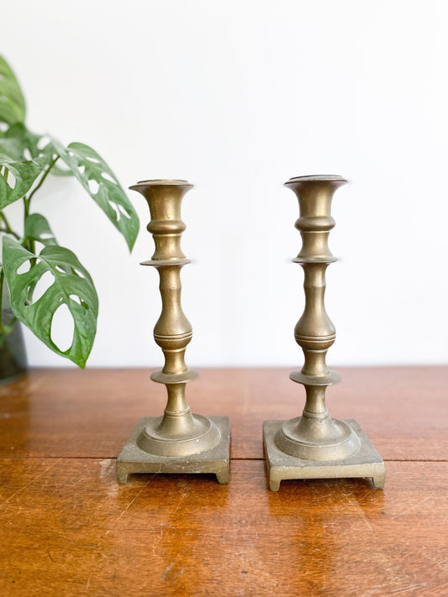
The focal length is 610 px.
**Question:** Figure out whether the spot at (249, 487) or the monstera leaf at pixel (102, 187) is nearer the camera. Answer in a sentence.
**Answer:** Comparing how far the monstera leaf at pixel (102, 187) and the spot at (249, 487) are from the camera, the nearer is the spot at (249, 487).

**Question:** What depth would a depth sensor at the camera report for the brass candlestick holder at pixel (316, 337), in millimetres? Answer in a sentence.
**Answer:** From the look of it, the brass candlestick holder at pixel (316, 337) is 385 mm from the camera.

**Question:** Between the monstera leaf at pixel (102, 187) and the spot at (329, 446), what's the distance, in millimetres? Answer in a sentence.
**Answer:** The 3D distance between the monstera leaf at pixel (102, 187) and the spot at (329, 446) comes to 248 mm.

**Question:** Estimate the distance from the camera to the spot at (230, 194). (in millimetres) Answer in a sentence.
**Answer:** Measured from the camera, the spot at (230, 194) is 572 mm away.

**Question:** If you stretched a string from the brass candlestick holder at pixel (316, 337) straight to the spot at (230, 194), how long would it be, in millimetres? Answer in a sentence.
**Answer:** The brass candlestick holder at pixel (316, 337) and the spot at (230, 194) are 230 mm apart.

